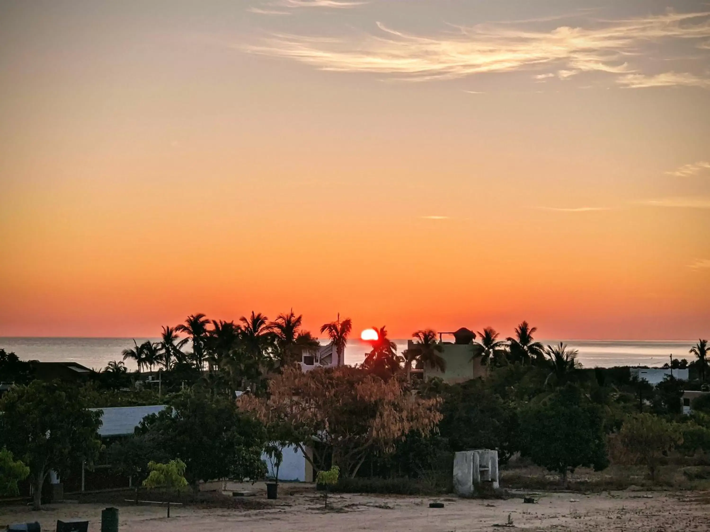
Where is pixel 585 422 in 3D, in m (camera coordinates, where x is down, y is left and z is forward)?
(7.57, -11.14, 45.25)

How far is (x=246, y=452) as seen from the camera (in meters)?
36.2

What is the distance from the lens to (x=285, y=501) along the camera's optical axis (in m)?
36.6

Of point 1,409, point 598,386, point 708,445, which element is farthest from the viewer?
point 598,386

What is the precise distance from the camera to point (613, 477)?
155ft

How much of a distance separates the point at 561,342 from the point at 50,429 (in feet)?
132

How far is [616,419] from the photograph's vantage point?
176 feet

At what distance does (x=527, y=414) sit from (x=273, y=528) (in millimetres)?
20961

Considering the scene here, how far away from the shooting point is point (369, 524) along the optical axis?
30.4 m

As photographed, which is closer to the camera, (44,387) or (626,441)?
(44,387)

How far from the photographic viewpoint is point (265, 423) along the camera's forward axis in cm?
4038

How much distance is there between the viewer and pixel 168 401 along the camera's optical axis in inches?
1608

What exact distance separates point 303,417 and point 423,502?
281 inches

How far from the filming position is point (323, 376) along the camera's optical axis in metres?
42.0

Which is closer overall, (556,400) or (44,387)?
(44,387)

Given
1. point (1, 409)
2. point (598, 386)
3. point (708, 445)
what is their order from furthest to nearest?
point (598, 386) > point (708, 445) > point (1, 409)

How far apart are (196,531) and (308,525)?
3.77 metres

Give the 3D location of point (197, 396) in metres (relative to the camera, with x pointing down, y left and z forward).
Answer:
(5.20, 6.26, 37.09)

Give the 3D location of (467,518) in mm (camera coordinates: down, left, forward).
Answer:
(8759, -3890, 32375)

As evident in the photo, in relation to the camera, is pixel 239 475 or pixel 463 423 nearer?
pixel 239 475

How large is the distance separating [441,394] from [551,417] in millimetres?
6452

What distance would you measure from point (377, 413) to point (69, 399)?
45.6 feet

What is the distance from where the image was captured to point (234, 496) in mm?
36812
